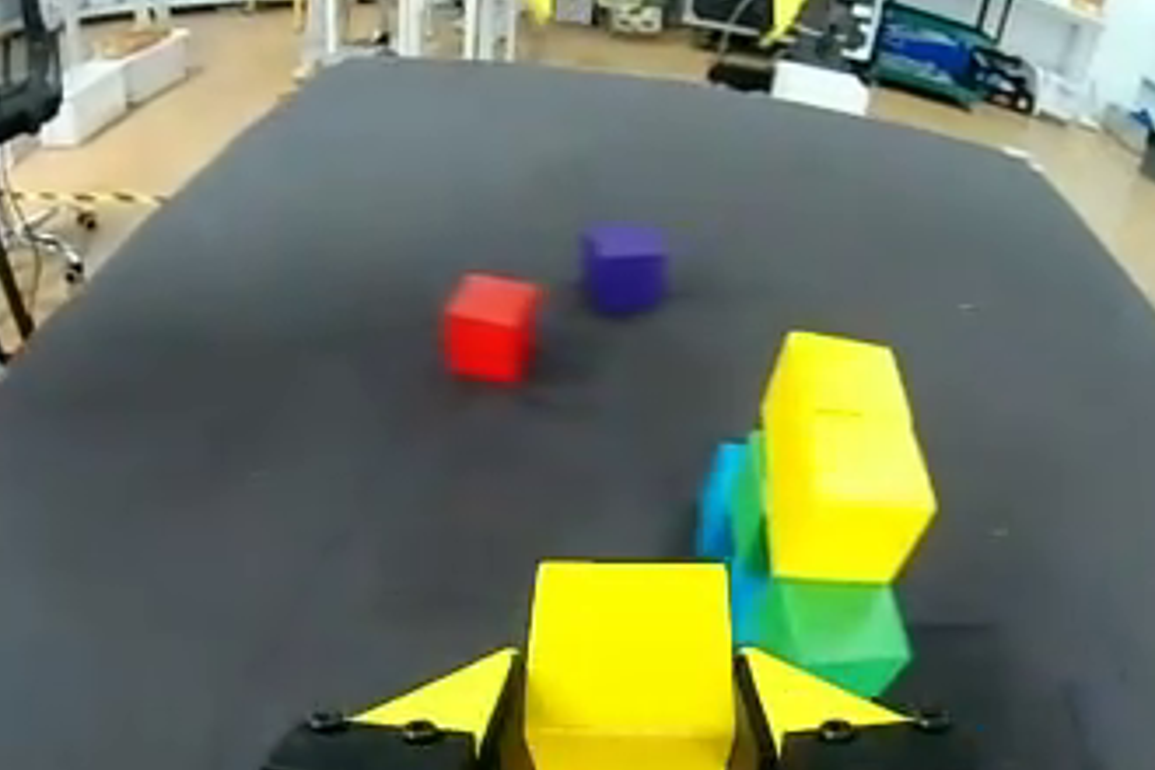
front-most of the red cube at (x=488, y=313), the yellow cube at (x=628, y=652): yellow cube
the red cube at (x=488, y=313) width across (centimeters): 3.5
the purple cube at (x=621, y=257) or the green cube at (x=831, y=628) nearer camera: green cube
